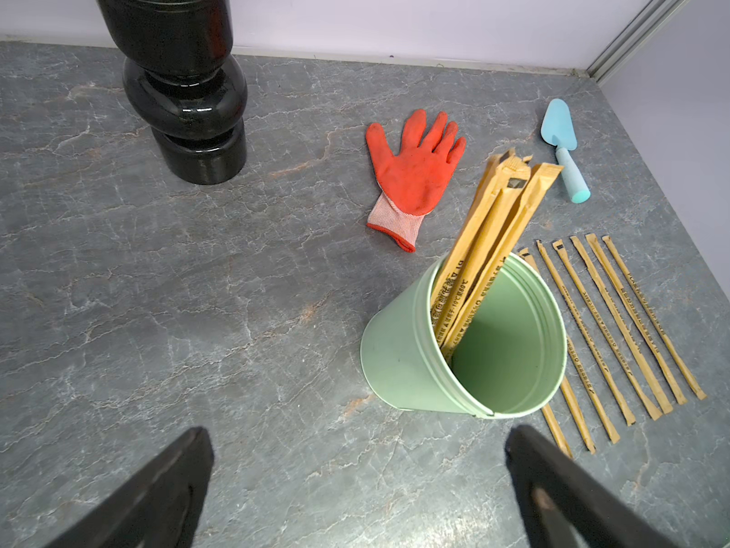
<question>how far away is the trowel at (559,141) from the spot at pixel (440,316)
I need it in inches. Answer in JSON.</question>
<answer>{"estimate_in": 18.5}</answer>
<question>Compare the trowel at (559,141) with the spot at pixel (110,519): which one is closer to the camera? Answer in JSON.</question>
<answer>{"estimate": "spot at pixel (110,519)"}</answer>
<question>How far does the spot at pixel (314,359) sit from the spot at pixel (638,278)? I need it in inches. Answer in JSON.</question>
<answer>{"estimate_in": 20.0}</answer>
<question>Depth check: which is nearer the camera, the spot at pixel (351,338) or the spot at pixel (638,278)? Answer in JSON.</question>
<answer>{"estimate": "spot at pixel (351,338)"}</answer>
<question>What's the depth to the spot at pixel (314,359)? I need it in inches. Answer in JSON.</question>
<answer>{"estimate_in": 12.4}</answer>
<question>Who is nearer to the camera, the spot at pixel (684,421) or the spot at pixel (440,316)? Answer in JSON.</question>
<answer>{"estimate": "spot at pixel (440,316)"}</answer>
<question>How far is the spot at pixel (569,253) from where the picture was taken? I need it in inches. Answer in JSON.</question>
<answer>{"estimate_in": 18.4}</answer>
